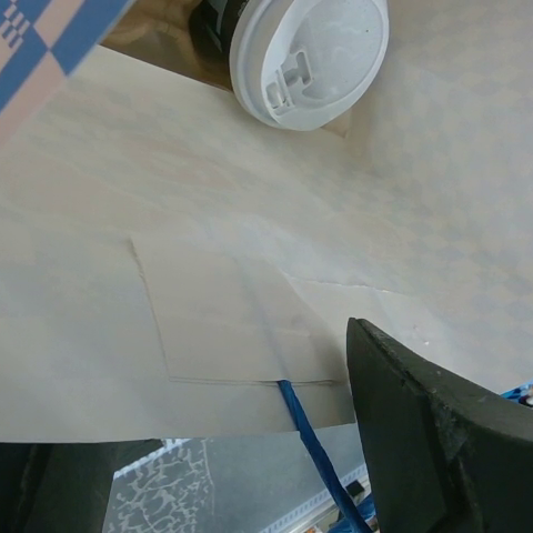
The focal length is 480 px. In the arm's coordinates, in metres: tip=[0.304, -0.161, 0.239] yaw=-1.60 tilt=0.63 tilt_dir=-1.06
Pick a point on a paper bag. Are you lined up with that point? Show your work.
Paper bag: pixel (161, 250)
Spot straight below the gripper: (240, 329)
Offset right in the picture ≈ -0.008 m
Offset up in the picture ≈ 0.012 m
Picture right, in the arm's axes = (cos(yaw), sin(yaw)) = (cos(-1.60), sin(-1.60)) = (-0.029, -1.000)
Picture up, in the arm's axes = (-sin(yaw), cos(yaw)) = (1.000, -0.029)
Move = offset right × picture right + offset up × picture up = -0.008 × (-0.029, -1.000) + 0.012 × (1.000, -0.029) = (0.012, 0.008) m
Goal = tip + move = (0.304, -0.161) + (0.012, 0.008) = (0.316, -0.153) m
Distance to move = √(0.012² + 0.008²) = 0.014 m
Lined up (within 0.02 m)? 0.014 < 0.02, so yes
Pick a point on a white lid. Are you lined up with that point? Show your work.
White lid: pixel (309, 43)
Spot straight below the gripper: (240, 329)
Offset right in the picture ≈ 0.114 m
Offset up in the picture ≈ 0.060 m
Picture right, in the arm's axes = (cos(yaw), sin(yaw)) = (cos(-1.60), sin(-1.60)) = (-0.029, -1.000)
Picture up, in the arm's axes = (-sin(yaw), cos(yaw)) = (1.000, -0.029)
Move = offset right × picture right + offset up × picture up = 0.114 × (-0.029, -1.000) + 0.060 × (1.000, -0.029) = (0.057, -0.116) m
Goal = tip + move = (0.304, -0.161) + (0.057, -0.116) = (0.361, -0.277) m
Distance to move = √(0.057² + (-0.116)²) = 0.129 m
Lined up (within 0.02 m)? 0.129 ≥ 0.02, so no
